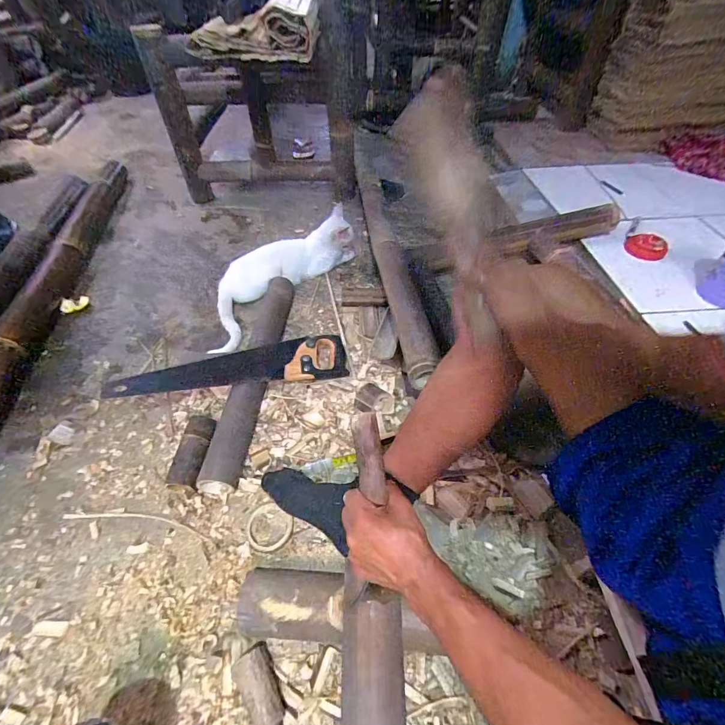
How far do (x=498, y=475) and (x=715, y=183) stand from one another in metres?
1.235

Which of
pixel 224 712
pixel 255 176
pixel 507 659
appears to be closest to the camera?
pixel 507 659

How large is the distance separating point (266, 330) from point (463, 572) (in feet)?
2.071

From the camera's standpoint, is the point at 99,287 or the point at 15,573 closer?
the point at 15,573

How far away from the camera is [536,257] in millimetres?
973

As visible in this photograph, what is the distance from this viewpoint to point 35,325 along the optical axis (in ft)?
2.870

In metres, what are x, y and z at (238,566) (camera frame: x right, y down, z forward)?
(-0.189, 0.310, 0.578)

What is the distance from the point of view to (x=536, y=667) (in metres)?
0.288

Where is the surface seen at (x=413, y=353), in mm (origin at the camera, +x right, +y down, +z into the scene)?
(94, -18, 683)

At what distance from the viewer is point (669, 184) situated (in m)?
1.199

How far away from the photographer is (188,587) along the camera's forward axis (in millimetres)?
562

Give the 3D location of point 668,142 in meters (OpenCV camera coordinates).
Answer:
(0.982, -0.711, 1.181)

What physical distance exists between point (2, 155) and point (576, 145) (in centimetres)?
219.0

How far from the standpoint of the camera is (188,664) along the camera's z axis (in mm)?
509

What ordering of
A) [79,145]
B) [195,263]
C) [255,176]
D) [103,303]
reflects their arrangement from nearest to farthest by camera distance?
[103,303], [195,263], [255,176], [79,145]

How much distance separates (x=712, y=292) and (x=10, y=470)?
1476 mm

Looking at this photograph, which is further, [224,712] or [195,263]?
[195,263]

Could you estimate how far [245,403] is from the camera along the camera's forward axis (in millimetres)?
752

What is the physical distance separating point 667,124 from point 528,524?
132.1 cm

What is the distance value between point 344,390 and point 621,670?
589 mm

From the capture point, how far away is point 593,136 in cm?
117.5

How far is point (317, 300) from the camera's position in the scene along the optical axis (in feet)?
3.191
